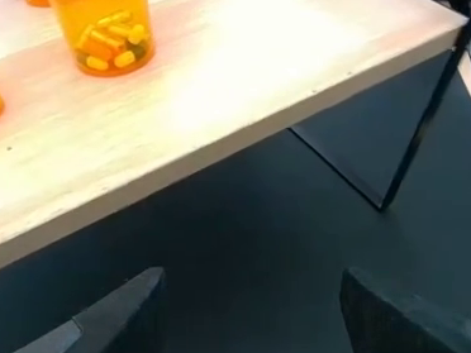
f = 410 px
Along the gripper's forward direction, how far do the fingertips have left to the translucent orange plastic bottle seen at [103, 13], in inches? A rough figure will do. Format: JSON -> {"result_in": 4}
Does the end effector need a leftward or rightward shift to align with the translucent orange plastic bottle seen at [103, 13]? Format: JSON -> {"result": "left"}
